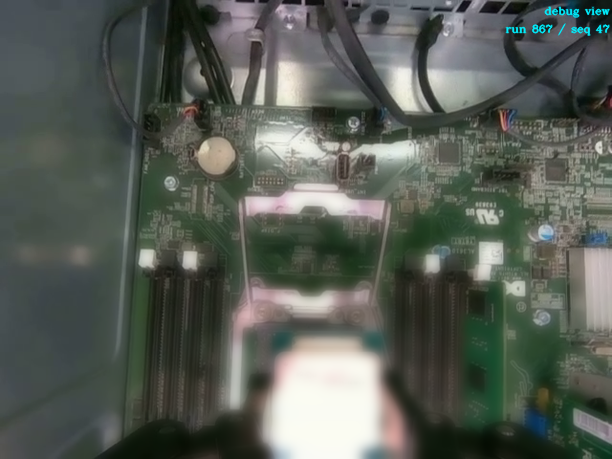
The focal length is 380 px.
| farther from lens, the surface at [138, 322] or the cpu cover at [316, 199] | The surface at [138, 322] |
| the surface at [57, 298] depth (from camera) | 0.137 meters |
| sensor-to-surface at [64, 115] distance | 0.135 meters |
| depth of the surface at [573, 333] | 0.194 meters |
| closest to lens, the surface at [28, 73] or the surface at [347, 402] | The surface at [28, 73] |
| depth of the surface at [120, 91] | 0.176 meters |
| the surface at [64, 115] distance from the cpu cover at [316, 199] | 0.096 meters |
